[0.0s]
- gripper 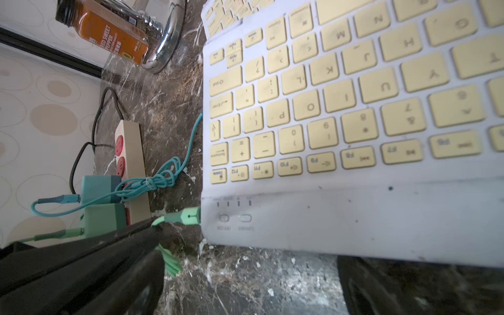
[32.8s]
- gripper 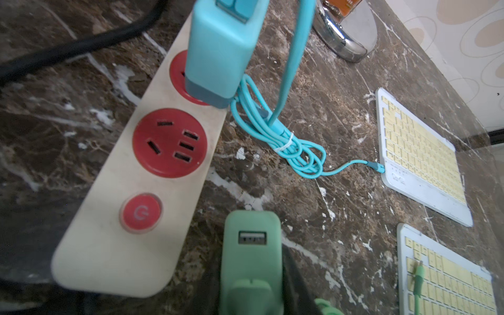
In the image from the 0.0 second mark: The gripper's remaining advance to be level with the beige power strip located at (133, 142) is 9.3 inches.
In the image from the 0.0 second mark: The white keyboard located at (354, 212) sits 2.2 inches from the gripper's fingertips.
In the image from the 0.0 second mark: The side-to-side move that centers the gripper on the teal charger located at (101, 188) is 8.7 inches left.
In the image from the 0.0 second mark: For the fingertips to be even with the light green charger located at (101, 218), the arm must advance 4.4 inches.
